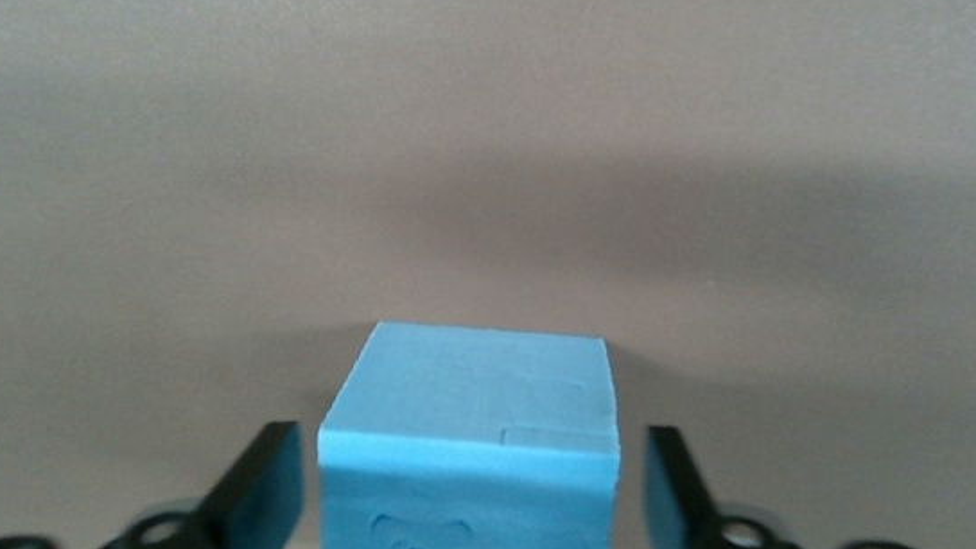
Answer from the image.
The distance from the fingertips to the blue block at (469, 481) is 31 millimeters.
